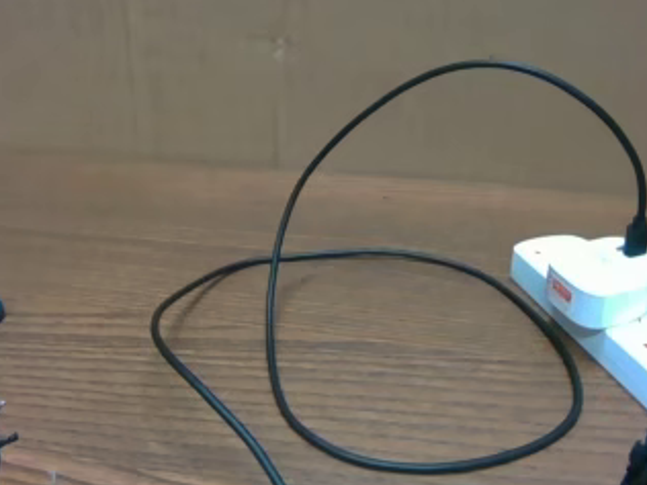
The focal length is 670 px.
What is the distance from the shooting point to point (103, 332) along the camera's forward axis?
425mm

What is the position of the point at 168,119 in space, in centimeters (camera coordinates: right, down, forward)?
(-15.4, -12.3, 65.7)

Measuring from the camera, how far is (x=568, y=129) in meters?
0.59

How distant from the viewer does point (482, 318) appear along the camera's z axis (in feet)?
1.43

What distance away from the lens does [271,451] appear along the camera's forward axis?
0.34 m

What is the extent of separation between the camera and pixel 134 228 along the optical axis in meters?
0.55

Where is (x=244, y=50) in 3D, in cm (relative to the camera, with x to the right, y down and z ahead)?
(-7.3, -17.9, 60.8)

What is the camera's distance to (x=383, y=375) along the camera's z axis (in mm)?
388

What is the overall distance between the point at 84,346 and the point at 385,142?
0.33m

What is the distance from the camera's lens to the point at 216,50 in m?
0.61

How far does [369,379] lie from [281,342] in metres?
0.06

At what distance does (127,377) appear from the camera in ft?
1.27

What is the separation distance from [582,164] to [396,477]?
38.5 centimetres

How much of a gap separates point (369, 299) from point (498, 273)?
10.1 centimetres

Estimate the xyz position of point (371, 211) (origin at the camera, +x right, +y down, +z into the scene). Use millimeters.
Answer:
(41, -27, 572)

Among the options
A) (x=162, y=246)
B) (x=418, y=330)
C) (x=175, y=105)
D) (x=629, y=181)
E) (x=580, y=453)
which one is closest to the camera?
(x=580, y=453)

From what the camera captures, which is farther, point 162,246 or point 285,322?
point 162,246

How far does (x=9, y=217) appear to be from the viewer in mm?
563

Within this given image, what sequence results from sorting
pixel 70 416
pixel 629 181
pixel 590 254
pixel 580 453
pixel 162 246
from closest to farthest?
1. pixel 580 453
2. pixel 70 416
3. pixel 590 254
4. pixel 162 246
5. pixel 629 181

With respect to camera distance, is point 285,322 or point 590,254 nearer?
point 590,254

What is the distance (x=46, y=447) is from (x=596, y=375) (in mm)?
301

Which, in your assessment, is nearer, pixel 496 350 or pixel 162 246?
pixel 496 350

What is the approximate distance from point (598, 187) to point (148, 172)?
425 millimetres
